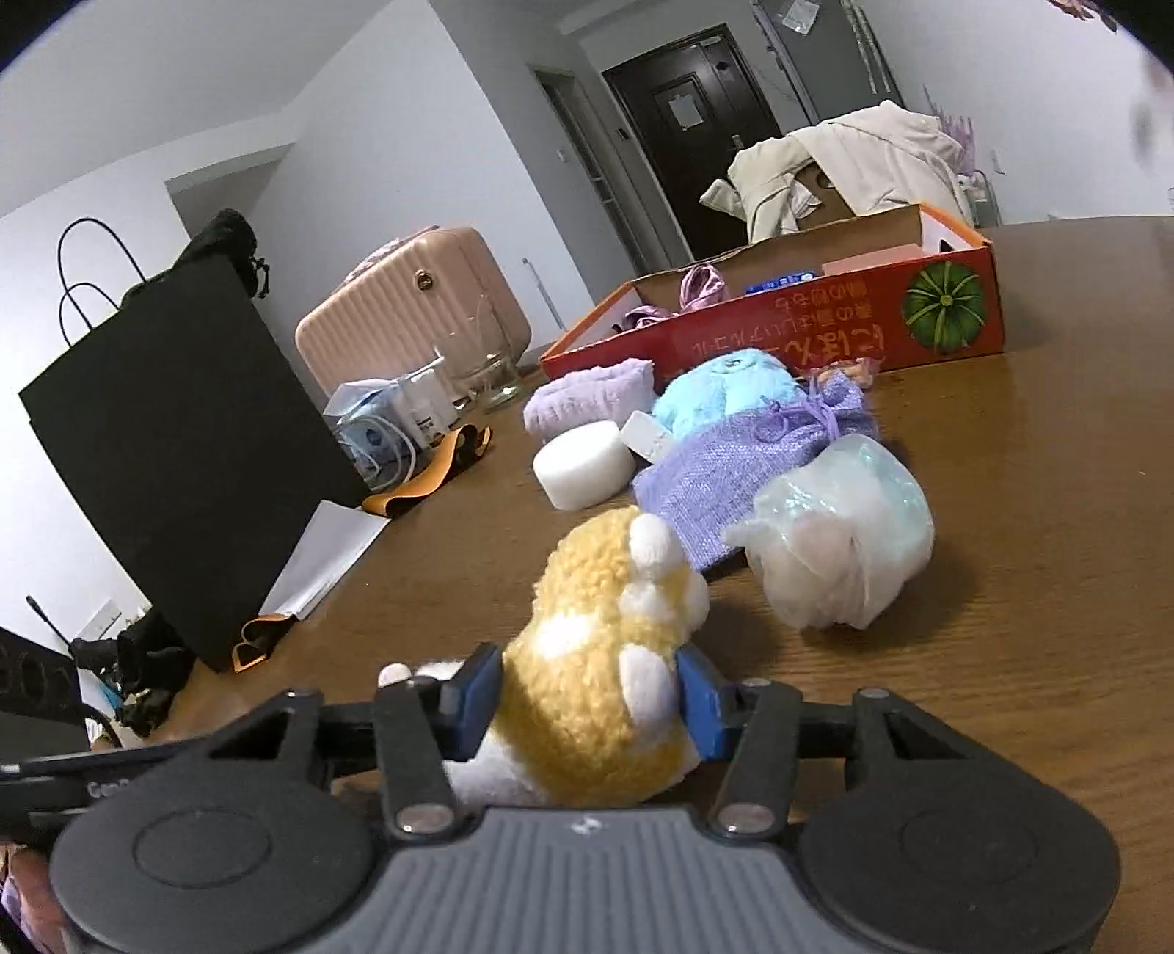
Wider than 3cm? I mean the white foam block near 585,465. (yes/no)
yes

In this picture, how far from the camera is the white foam block near 585,465? (Unit: cm)
32.4cm

Estimate how far from the lens the lilac plush near 588,395 is. (Unit: cm)
34.6cm

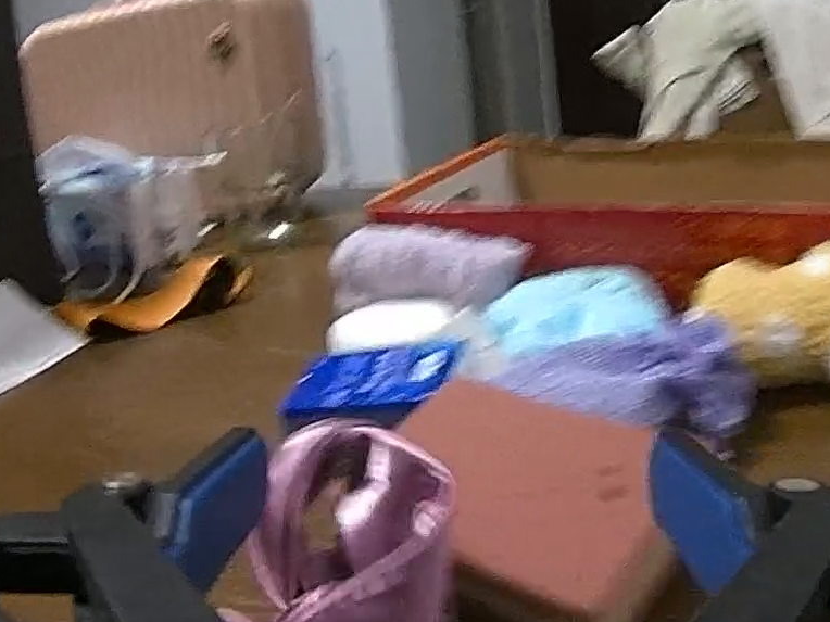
In this picture, how far from the camera is the lilac plush near 382,259? (Unit: cm)
42.3cm

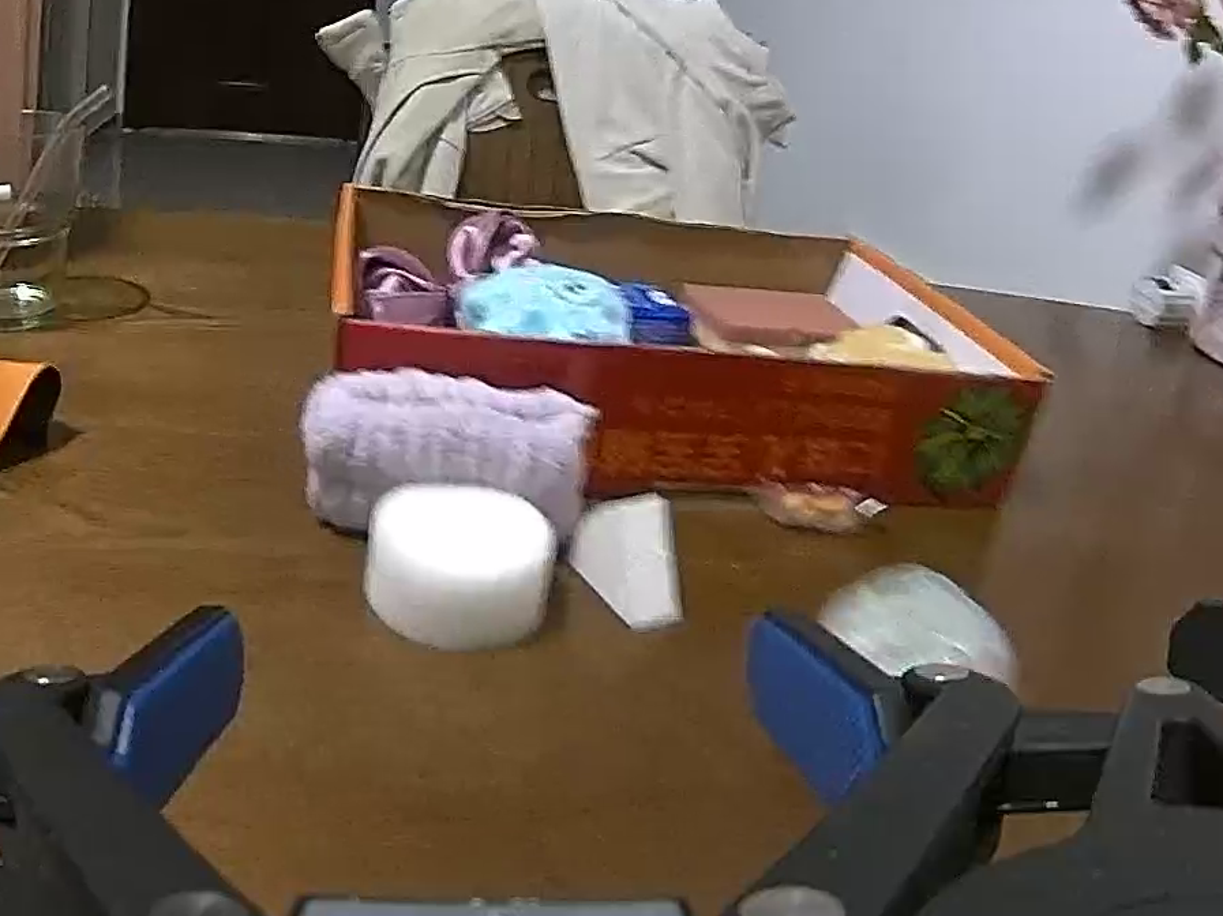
In this picture, how far from the camera is the light blue plush toy near 543,301? (Unit: cm)
51.3cm

